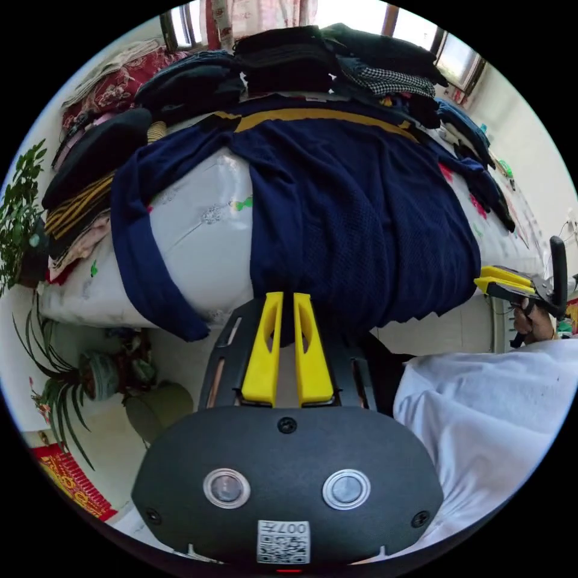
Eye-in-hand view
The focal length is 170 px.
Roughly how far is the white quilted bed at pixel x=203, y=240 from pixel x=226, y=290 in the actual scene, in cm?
6.7
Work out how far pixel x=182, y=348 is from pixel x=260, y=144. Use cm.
107.1
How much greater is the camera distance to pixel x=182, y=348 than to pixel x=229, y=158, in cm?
65.5
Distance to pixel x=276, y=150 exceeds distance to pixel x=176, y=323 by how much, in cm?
3.7
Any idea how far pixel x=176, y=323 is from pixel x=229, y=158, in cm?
27.0
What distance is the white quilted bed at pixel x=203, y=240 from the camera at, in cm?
17.7
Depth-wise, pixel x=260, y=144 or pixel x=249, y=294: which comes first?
pixel x=249, y=294
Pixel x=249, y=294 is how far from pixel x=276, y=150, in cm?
23.1
